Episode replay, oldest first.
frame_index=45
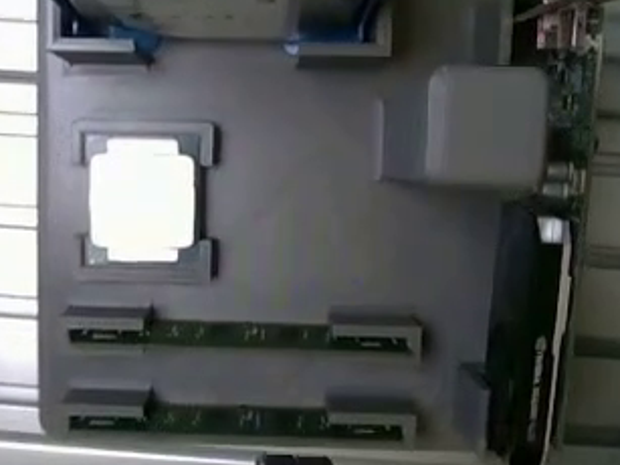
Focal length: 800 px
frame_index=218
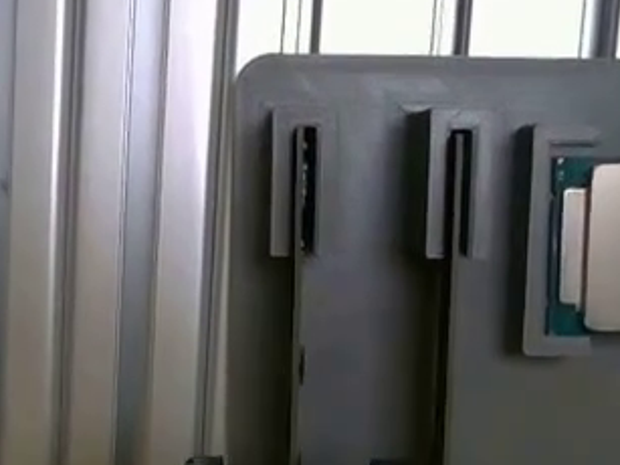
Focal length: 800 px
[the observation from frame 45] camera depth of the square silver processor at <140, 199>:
314 mm
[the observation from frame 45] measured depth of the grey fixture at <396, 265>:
335 mm
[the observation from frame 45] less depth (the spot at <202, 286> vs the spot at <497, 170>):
The spot at <497, 170>
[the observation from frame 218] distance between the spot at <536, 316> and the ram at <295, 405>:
64 mm
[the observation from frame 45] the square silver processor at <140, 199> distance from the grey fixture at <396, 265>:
109 mm
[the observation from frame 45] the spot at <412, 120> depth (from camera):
258 mm
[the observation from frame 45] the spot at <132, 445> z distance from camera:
345 mm
